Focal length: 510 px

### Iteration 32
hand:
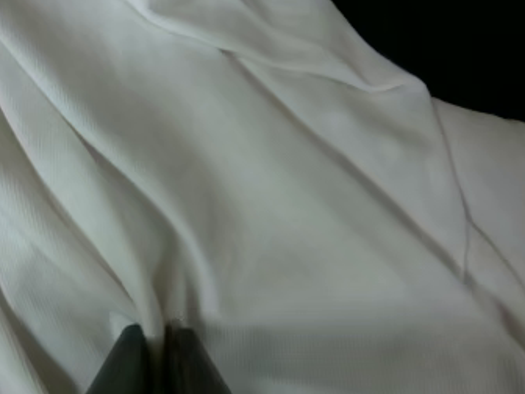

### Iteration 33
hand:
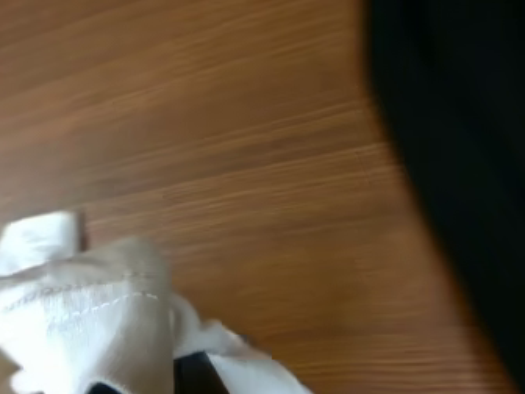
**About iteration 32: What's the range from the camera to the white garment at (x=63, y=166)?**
~4.1 in

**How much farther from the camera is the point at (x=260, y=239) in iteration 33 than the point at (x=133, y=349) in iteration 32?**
8.6 in

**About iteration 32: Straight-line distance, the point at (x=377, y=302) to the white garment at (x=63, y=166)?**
~2.8 in

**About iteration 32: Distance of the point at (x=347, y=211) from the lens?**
~4.5 in

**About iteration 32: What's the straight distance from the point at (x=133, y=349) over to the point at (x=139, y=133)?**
~1.9 in

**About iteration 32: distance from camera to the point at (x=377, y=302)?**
~4.4 in

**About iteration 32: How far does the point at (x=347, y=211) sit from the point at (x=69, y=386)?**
~2.7 in

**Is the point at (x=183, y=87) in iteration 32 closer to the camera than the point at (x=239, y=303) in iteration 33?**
yes

